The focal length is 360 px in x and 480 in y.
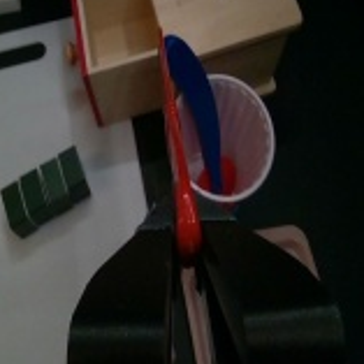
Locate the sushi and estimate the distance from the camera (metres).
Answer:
(40, 198), 0.387 metres

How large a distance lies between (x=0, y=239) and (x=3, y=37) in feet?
0.731

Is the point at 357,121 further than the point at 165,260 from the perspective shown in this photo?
Yes

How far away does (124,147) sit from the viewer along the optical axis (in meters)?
0.450

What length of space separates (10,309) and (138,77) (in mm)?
235

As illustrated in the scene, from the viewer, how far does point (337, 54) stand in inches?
19.97

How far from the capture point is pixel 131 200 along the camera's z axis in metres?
0.429

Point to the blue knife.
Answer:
(200, 105)

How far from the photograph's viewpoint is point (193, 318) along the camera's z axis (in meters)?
0.390

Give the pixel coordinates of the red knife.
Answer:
[188, 230]

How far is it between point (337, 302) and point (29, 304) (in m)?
0.336

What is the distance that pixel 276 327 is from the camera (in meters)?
0.073

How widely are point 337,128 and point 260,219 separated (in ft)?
0.471

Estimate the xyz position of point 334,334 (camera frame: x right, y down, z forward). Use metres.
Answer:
(0.030, 0.023, 0.073)

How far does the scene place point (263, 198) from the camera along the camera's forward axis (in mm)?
437

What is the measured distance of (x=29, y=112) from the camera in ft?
1.512

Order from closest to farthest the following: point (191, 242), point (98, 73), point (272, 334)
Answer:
point (272, 334) < point (191, 242) < point (98, 73)

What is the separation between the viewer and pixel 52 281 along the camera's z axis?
0.397 m

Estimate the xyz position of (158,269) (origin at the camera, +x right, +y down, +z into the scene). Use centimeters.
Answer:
(-0.6, 1.6, 9.0)

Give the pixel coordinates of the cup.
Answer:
(232,142)

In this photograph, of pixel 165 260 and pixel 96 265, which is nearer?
pixel 165 260
